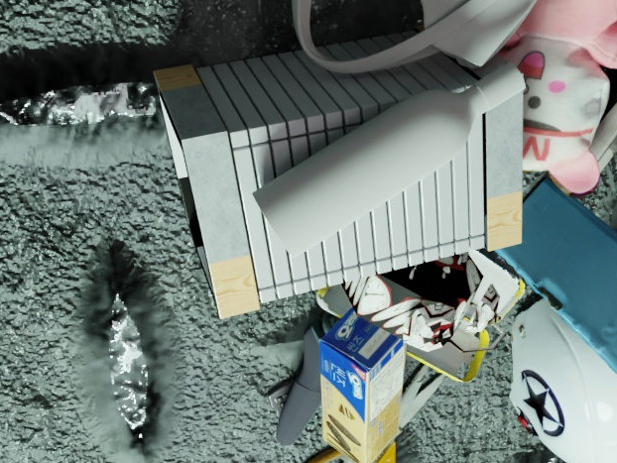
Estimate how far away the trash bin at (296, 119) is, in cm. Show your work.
Edge pixels: (175, 174), (522, 174)
True span across the line of sight: about 27.3 cm
Apparent span = 522 - 175 = 347 px
Focal length: about 910 px
Distance = focal length * true span / apparent span = 910 * 27.3 / 347 = 71.6 cm
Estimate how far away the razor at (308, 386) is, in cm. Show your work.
Edge pixels: (329, 314), (289, 444)
True span across the line of sight: about 13.1 cm
Apparent span = sqrt((329 - 289)^2 + (444 - 314)^2) = 136 px
Distance = focal length * true span / apparent span = 910 * 13.1 / 136 = 87.7 cm
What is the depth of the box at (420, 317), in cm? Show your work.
Edge pixels: (318, 292), (474, 376)
True span across the line of sight: about 17.2 cm
Apparent span = sqrt((474 - 318)^2 + (376 - 292)^2) = 177 px
Distance = focal length * true span / apparent span = 910 * 17.2 / 177 = 88.4 cm
